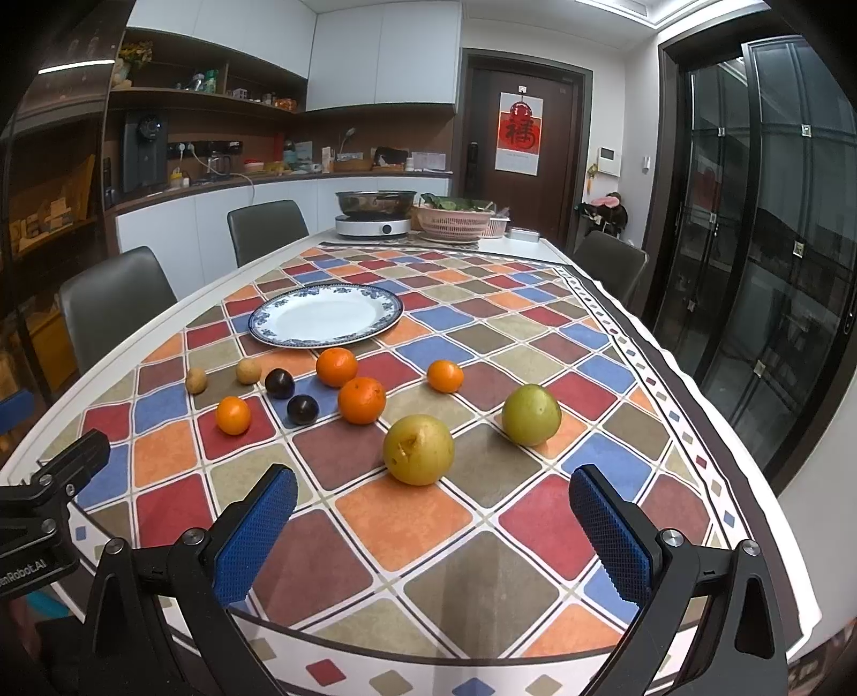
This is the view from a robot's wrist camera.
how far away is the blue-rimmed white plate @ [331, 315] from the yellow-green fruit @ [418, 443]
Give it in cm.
30.3 centimeters
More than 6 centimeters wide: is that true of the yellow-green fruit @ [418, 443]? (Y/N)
N
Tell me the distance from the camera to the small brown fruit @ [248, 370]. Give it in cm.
29.0 centimeters
